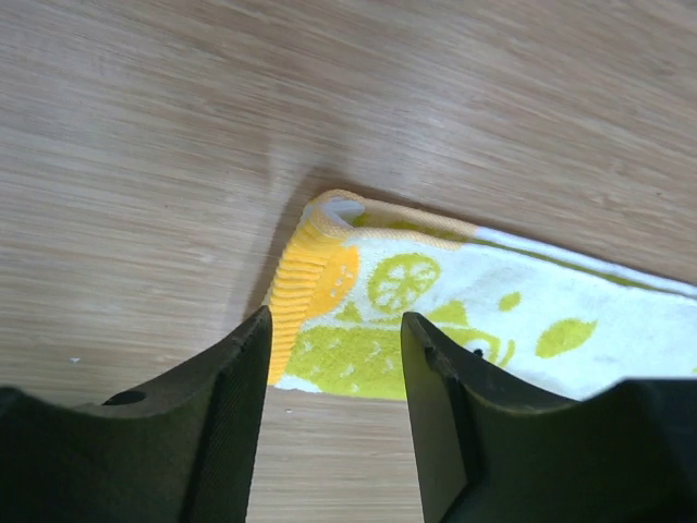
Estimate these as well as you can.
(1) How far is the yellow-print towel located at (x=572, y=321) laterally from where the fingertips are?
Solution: right 13.7 centimetres
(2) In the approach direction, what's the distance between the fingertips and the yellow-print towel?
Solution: 5.3 centimetres
